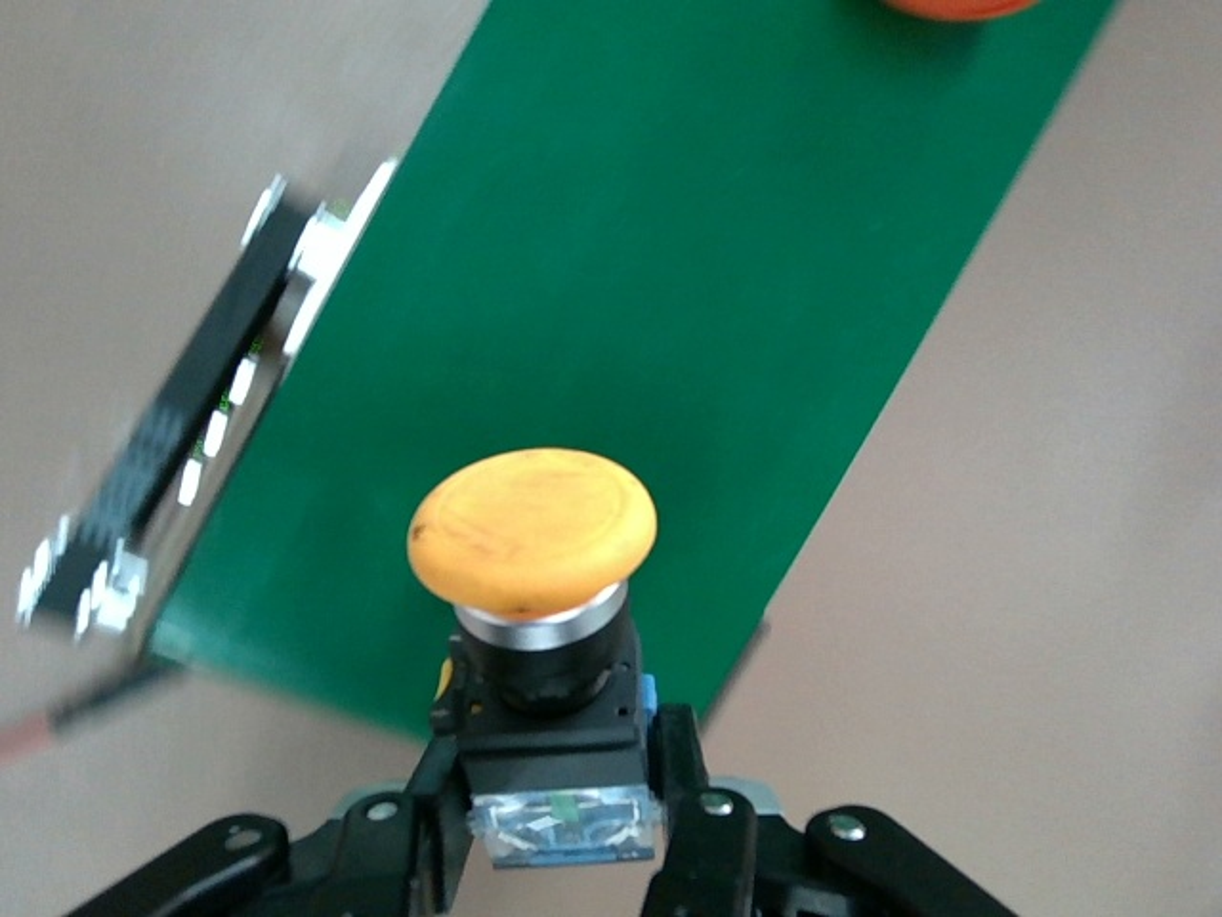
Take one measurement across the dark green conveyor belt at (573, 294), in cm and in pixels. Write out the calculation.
Actual size: about 14.4 cm
Endpoints: (389, 190), (853, 452)
Size in the image = sqrt((853 - 389)^2 + (452 - 190)^2) = 533 px
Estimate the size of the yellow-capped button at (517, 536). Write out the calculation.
Actual size: about 3.9 cm
Endpoints: (413, 567), (649, 498)
Size in the image = sqrt((649 - 413)^2 + (567 - 498)^2) = 246 px
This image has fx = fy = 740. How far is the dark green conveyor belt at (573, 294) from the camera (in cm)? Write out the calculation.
Depth = focal length * actual size / size in the image = 740 * 14.4 / 533 = 20.0 cm
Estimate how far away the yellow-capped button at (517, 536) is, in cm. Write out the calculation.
Depth = focal length * actual size / size in the image = 740 * 3.9 / 246 = 11.7 cm
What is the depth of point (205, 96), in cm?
21.9
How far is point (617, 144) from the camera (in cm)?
18.5
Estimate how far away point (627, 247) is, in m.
0.190
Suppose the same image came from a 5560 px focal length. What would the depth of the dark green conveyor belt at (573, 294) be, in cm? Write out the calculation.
Depth = focal length * actual size / size in the image = 5560 * 14.4 / 533 = 150.2 cm
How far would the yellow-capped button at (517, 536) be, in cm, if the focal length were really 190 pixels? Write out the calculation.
Depth = focal length * actual size / size in the image = 190 * 3.9 / 246 = 3.0 cm
